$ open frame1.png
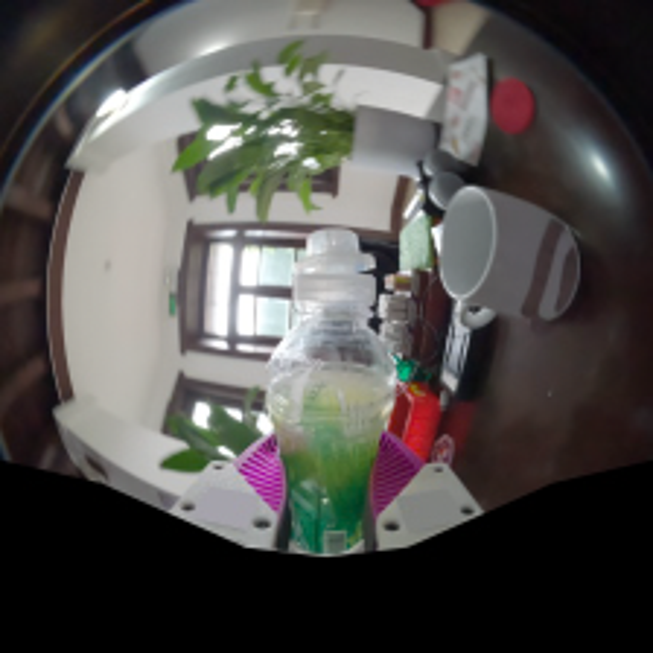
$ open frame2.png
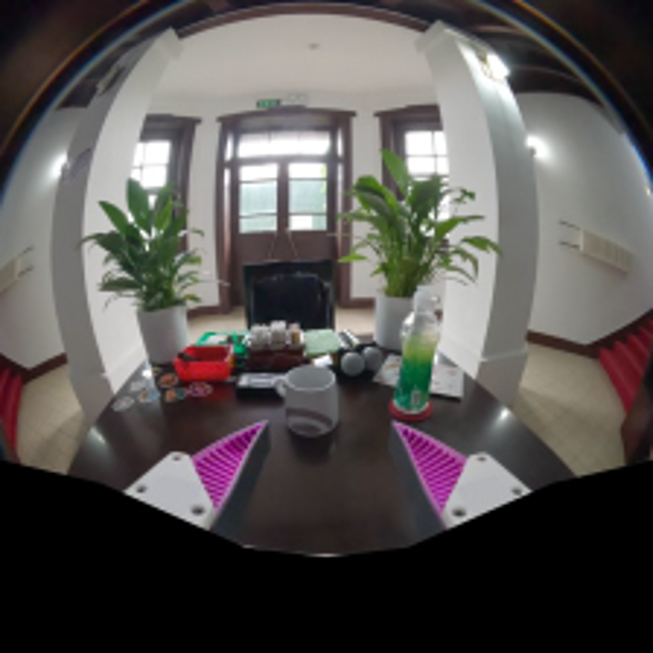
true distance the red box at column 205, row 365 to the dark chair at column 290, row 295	60.1 centimeters
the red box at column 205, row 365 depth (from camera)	53.2 centimeters
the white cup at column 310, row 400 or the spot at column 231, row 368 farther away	the spot at column 231, row 368
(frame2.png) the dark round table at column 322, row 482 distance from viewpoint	30.6 centimeters
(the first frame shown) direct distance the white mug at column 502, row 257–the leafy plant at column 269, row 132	50.6 centimeters
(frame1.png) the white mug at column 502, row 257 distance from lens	11.5 centimeters
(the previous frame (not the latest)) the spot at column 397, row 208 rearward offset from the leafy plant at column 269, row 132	265.3 centimeters
